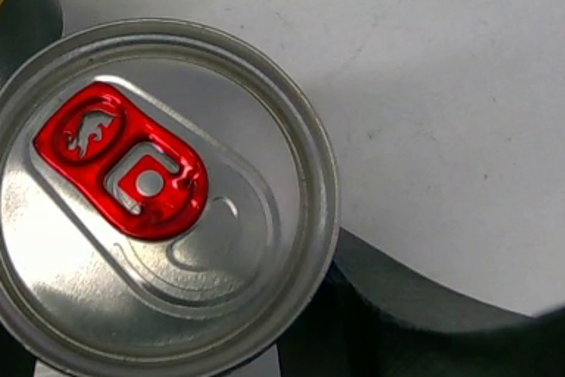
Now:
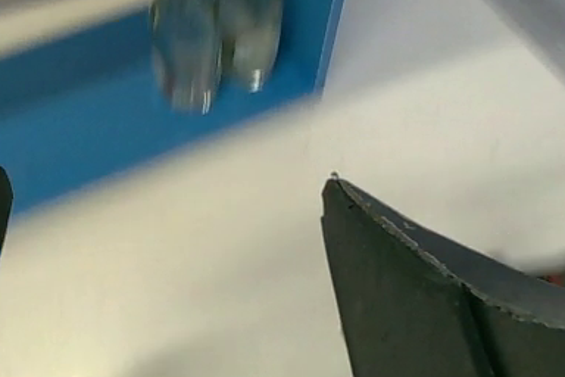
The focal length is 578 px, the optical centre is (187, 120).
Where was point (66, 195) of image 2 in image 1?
out of view
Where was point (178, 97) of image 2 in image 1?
out of view
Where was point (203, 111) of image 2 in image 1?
out of view
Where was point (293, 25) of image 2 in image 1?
out of view
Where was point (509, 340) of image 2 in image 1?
on the gripper
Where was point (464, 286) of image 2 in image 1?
on the gripper
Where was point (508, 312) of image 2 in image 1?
on the gripper
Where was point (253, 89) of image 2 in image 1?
out of view
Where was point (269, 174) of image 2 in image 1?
out of view
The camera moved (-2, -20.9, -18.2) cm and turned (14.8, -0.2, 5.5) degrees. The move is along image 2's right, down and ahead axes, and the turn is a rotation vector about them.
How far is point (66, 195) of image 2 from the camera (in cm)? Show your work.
Match in image 1: out of view, so can't triangulate
Depth ≈ 53.4 cm
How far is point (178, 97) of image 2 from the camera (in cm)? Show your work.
Match in image 1: out of view, so can't triangulate
Depth ≈ 54.7 cm
